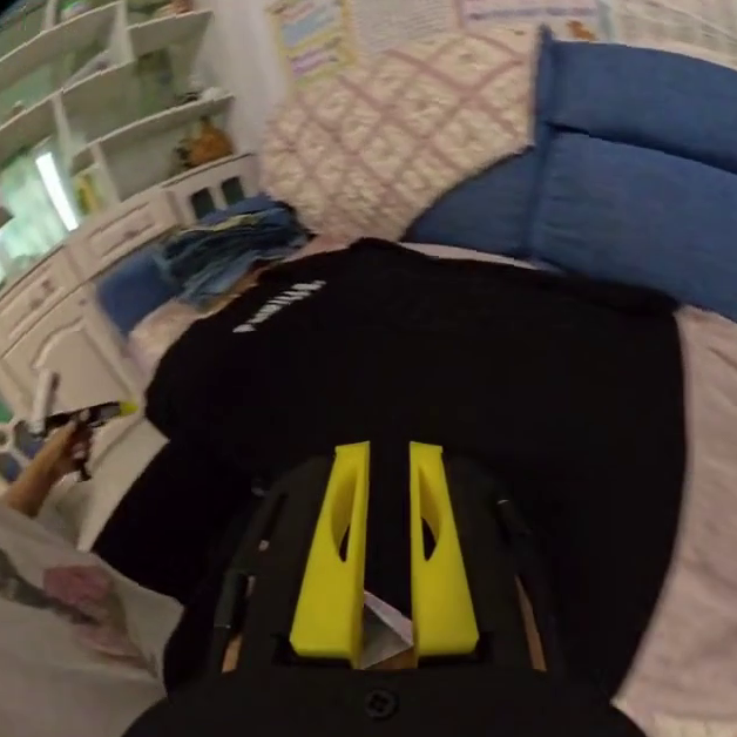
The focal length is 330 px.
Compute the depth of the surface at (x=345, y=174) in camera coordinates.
Somewhere near 128.0 cm.
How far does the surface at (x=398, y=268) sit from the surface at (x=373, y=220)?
My estimate is 31.6 cm.
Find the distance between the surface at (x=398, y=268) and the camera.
Somewhere near 110.0 cm.
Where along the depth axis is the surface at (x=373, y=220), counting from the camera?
I'd estimate 127.4 cm.
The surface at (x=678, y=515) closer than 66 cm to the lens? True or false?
true
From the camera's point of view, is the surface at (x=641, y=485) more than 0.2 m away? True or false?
true
